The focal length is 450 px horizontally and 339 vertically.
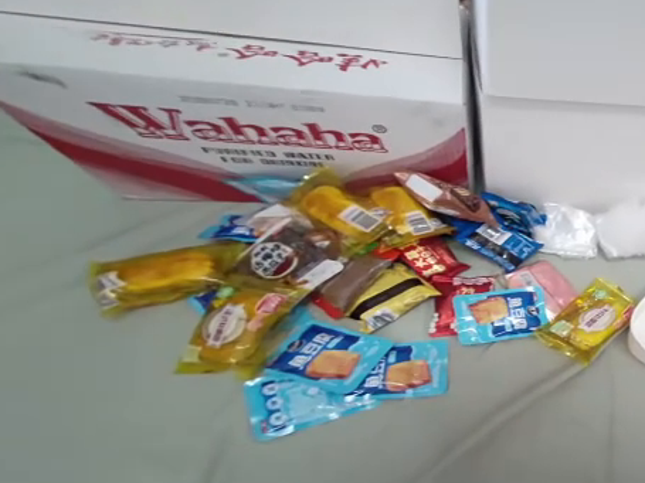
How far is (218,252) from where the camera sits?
57.0cm

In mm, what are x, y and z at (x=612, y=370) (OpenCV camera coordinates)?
(240, 168, 382)

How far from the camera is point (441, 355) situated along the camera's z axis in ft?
1.506

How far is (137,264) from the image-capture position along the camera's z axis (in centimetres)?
56.1

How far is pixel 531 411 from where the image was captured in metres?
0.386

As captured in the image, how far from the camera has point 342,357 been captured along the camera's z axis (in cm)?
47.7

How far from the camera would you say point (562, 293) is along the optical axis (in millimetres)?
456

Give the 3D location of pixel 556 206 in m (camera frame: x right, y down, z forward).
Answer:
(0.232, -0.061, 0.505)

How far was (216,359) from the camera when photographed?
49.5 cm

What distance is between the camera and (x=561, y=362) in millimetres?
407

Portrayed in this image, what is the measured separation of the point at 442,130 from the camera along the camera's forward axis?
0.459 metres
